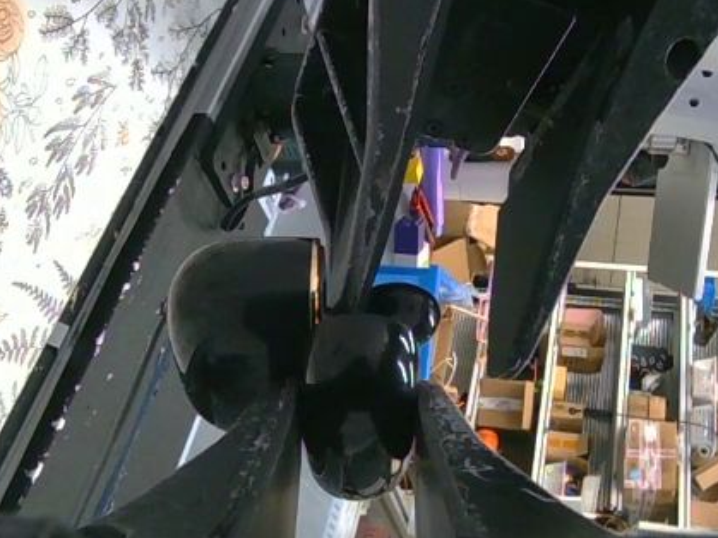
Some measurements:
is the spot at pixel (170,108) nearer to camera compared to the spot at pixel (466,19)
No.
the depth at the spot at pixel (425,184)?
1.07 meters.
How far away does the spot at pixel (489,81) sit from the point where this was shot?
0.20 meters.
